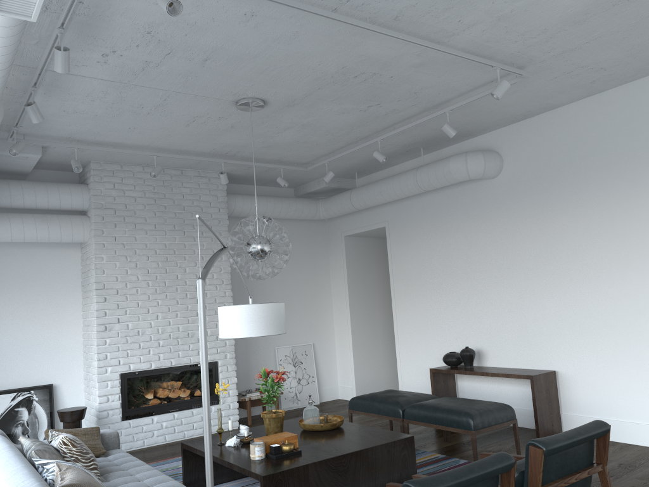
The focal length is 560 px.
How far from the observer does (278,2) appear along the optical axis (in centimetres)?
319

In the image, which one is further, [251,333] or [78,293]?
[78,293]

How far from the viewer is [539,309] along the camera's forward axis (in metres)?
5.80

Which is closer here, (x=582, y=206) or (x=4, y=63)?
(x=4, y=63)

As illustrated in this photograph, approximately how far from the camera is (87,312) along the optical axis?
251 inches

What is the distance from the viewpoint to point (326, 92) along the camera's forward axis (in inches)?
188

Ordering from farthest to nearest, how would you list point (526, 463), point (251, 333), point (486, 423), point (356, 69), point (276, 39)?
point (486, 423) > point (356, 69) > point (276, 39) > point (251, 333) > point (526, 463)

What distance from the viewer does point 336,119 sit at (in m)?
5.51

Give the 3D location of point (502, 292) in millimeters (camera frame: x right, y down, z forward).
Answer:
(1956, 532, 6163)

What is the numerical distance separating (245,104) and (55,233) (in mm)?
2800

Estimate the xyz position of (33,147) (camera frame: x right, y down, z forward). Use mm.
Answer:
(-2877, -948, 5552)

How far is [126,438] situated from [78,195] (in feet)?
8.95

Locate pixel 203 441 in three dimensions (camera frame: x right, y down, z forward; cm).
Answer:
(-98, 160, 455)

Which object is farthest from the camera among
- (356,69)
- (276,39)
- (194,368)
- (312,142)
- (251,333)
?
(194,368)

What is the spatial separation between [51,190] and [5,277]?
109 centimetres

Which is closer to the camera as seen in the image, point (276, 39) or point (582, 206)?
point (276, 39)

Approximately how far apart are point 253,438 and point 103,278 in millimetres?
2776

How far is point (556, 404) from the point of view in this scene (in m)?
5.53

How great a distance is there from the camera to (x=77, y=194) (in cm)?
627

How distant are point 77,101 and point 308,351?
4.94m

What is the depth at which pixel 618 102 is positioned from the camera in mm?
5154

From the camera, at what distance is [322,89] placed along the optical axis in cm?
471

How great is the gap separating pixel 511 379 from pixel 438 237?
1.87m
